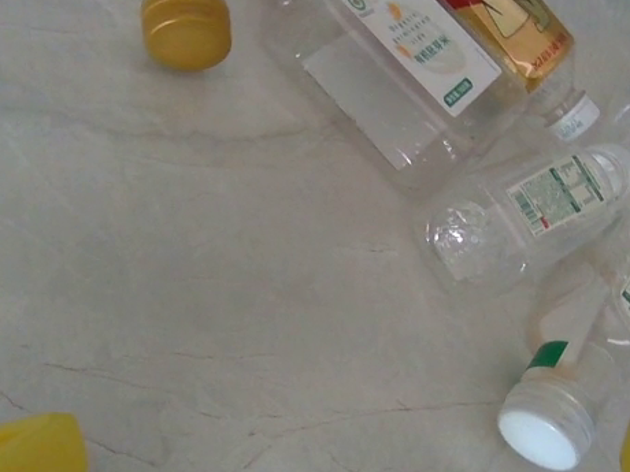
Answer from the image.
<question>Say how the jaws should travel, in their own frame, to arrive at the bottle near (358, 18). Report lengths in centimeters. Reply in plain English.</question>
<answer>My fingers reach the bottle near (358, 18) once I move 0.5 centimetres to the right, 5.4 centimetres up and 21.8 centimetres forward.</answer>
<question>If the gripper were to line up with the gold cap near (186, 21), would it shift left or right? Reply in plain English.</question>
<answer>With respect to the fingers, the gold cap near (186, 21) is located on the left.</answer>
<question>What is the forward (approach-axis) distance from the jaw tips to the gold cap near (186, 21)? Report lengths in centimeters. Reply in plain English.</question>
<answer>The remaining forward travel before the fingers are even with the gold cap near (186, 21) is 18.2 centimetres.</answer>
<question>State the up/down offset of the gold cap near (186, 21) from the gripper's pointing line in the gripper's frame. Report lengths in centimeters. Reply in plain English.</question>
<answer>In end-effector coordinates, the vertical delta from the gripper's pointing axis to the gold cap near (186, 21) is 5.5 centimetres up.</answer>
